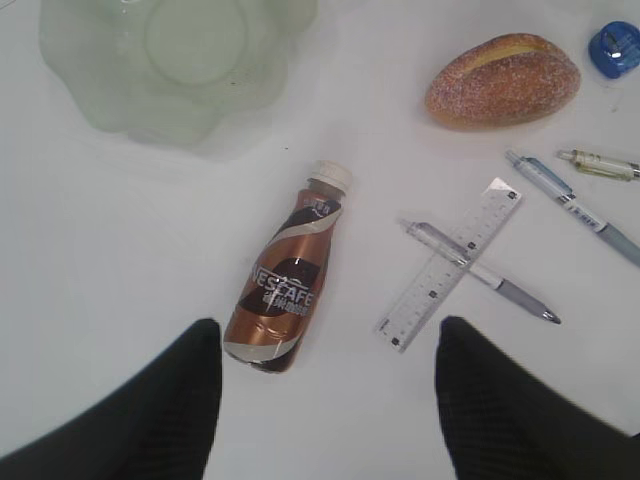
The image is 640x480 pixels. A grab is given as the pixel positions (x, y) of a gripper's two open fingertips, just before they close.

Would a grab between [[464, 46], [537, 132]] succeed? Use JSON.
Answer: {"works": true}

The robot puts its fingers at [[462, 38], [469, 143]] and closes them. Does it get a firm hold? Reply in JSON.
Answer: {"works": true}

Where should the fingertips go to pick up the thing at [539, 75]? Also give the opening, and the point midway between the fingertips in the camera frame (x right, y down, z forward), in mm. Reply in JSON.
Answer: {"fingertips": [[490, 33], [509, 139]], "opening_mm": 84, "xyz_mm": [137, -106, 380]}

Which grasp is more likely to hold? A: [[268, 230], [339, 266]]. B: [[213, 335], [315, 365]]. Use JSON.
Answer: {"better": "A", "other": "off_balance"}

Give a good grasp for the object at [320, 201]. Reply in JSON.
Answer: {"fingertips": [[253, 242], [341, 280]]}

